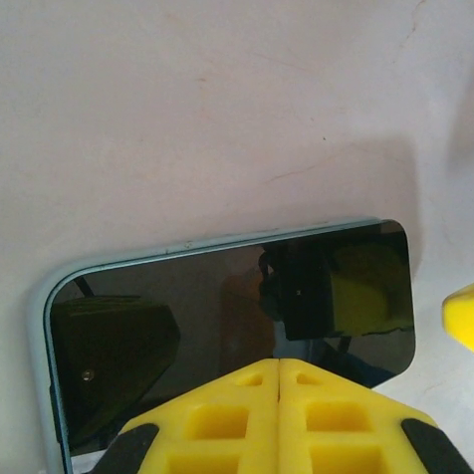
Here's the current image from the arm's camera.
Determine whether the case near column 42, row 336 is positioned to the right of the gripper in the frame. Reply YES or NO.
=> NO
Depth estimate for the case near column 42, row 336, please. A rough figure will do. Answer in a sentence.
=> The camera is 4in from the case near column 42, row 336.
